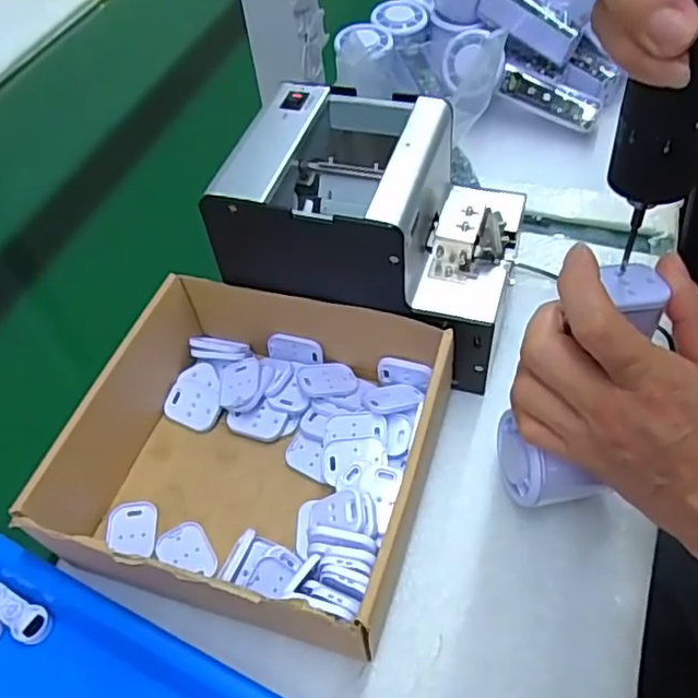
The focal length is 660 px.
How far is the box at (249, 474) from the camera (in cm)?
40.6
